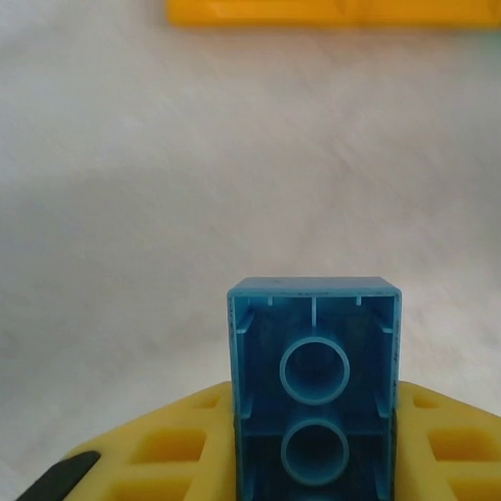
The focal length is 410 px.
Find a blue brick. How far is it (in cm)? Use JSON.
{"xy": [314, 341], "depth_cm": 7.4}
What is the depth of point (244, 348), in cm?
7.8
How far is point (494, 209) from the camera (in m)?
0.296
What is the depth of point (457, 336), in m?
0.263
